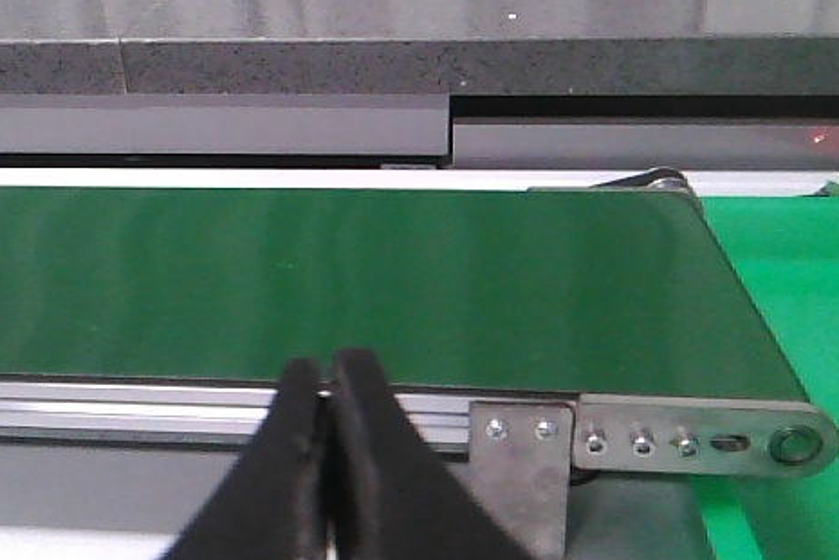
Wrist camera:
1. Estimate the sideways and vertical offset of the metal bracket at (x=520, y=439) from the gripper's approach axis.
6.3 cm right and 11.0 cm down
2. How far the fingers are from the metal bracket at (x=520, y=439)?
about 19.1 cm
